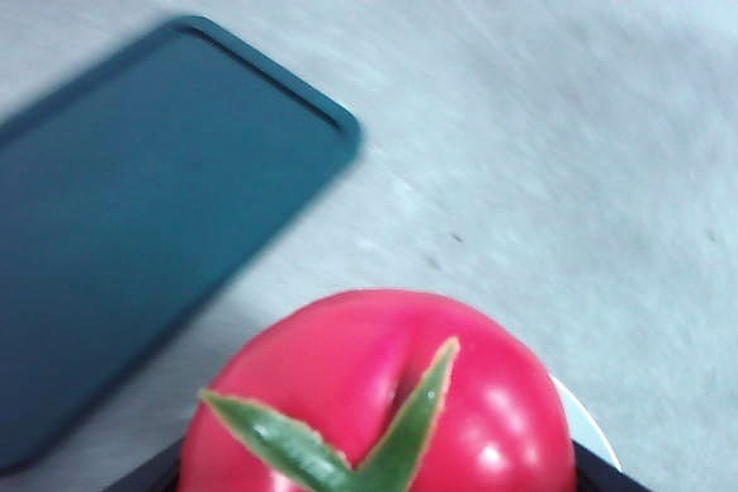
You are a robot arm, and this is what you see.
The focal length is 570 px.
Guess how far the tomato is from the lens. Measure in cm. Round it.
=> The camera is 10 centimeters from the tomato.
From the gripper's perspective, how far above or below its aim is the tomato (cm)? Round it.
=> Roughly 3 centimeters up.
